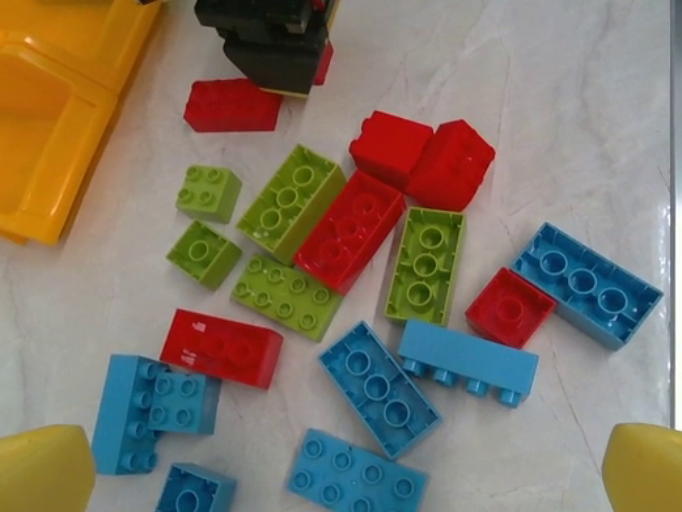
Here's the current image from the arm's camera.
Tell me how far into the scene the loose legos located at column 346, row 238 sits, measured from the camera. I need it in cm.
~28.0 cm
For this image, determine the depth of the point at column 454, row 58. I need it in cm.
~34.1 cm
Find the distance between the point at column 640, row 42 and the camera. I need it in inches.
~12.2 in
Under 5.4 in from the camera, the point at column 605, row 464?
yes
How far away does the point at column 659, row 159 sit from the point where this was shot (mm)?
~282 mm
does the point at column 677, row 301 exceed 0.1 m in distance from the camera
yes
